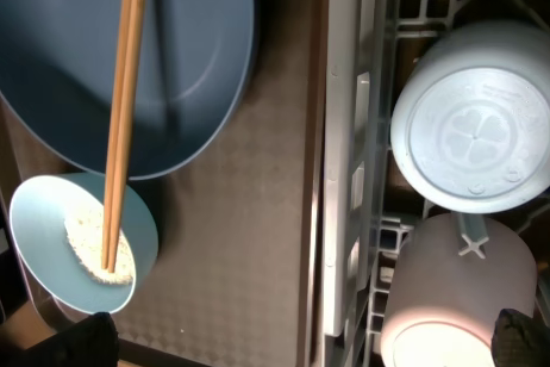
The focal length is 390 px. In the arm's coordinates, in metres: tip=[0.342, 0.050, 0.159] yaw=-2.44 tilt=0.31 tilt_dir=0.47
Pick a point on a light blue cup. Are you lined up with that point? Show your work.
Light blue cup: pixel (50, 193)
Where the gripper would land: (347, 229)
Error right in the picture: about -0.248 m
Error up in the picture: about -0.034 m (measured parallel to the ground, though from here the point appears above the landing spot)
Picture right, in the arm's axes = (cos(yaw), sin(yaw)) = (cos(-2.44), sin(-2.44)) = (-0.764, -0.645)
Picture up, in the arm's axes = (-sin(yaw), cos(yaw)) = (0.645, -0.764)
Move = error right * picture right + error up * picture up = -0.248 * (-0.764, -0.645) + (-0.034) * (0.645, -0.764) = (0.168, 0.186) m
New position = tip + move = (0.342, 0.050) + (0.168, 0.186) = (0.510, 0.236) m
Length of the move = sqrt(0.168^2 + 0.186^2) = 0.251 m
Lined up (within 0.02 m)? 0.251 >= 0.02, so no
